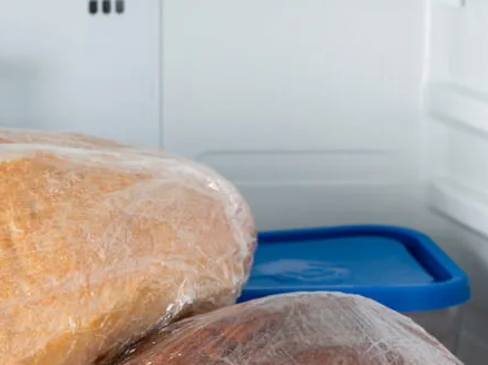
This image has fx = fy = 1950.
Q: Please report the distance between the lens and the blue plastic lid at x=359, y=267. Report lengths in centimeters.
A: 92.3
